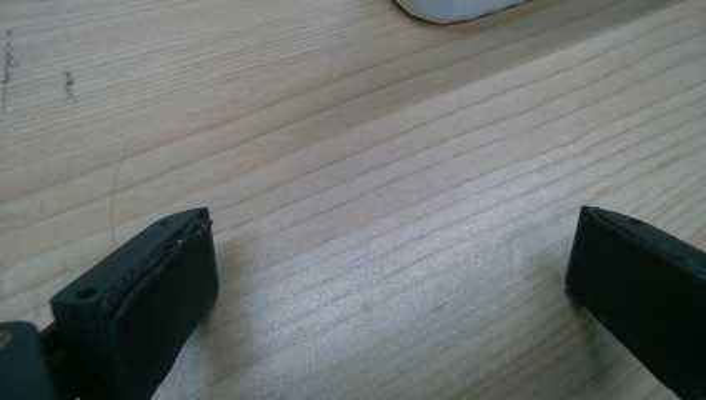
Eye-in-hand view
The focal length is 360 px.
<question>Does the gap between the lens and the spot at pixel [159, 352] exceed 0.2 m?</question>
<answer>no</answer>
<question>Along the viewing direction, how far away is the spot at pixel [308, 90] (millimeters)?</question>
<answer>132 mm</answer>
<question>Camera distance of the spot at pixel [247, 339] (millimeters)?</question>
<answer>97 mm</answer>
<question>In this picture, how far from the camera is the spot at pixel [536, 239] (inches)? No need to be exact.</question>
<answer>4 in</answer>
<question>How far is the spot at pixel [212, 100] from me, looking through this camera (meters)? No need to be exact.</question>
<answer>0.13 m</answer>
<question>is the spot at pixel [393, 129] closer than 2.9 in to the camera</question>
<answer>no</answer>
